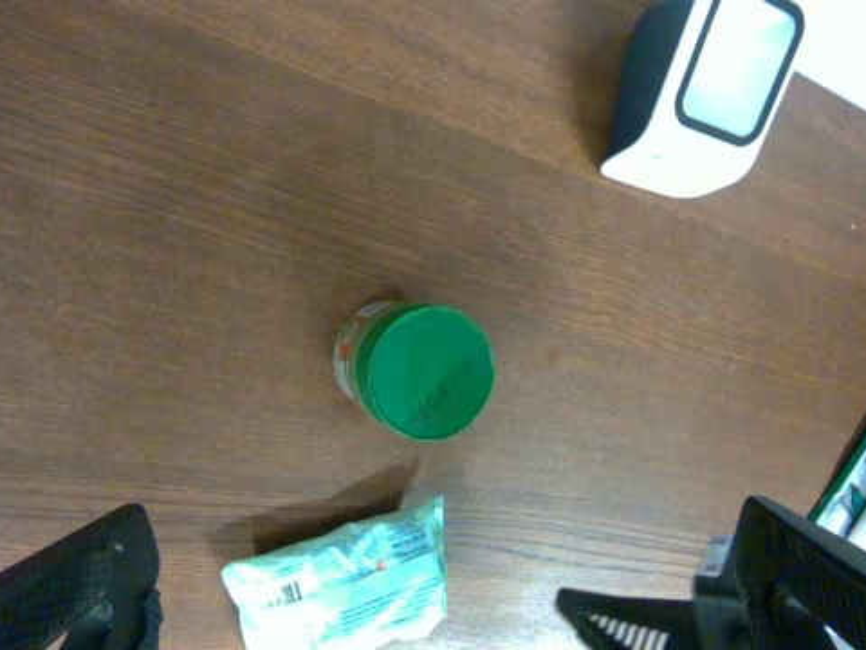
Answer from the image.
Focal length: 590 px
[request] Could you tell me the side and height adjustment to line the gripper up with the teal packet at [345, 593]?
[reply] 0.058 m to the left and 0.205 m down.
[request] Is the fingertip distance to the green-lidded jar at [414, 358] shorter than 0.08 m? (yes/no)
[reply] No.
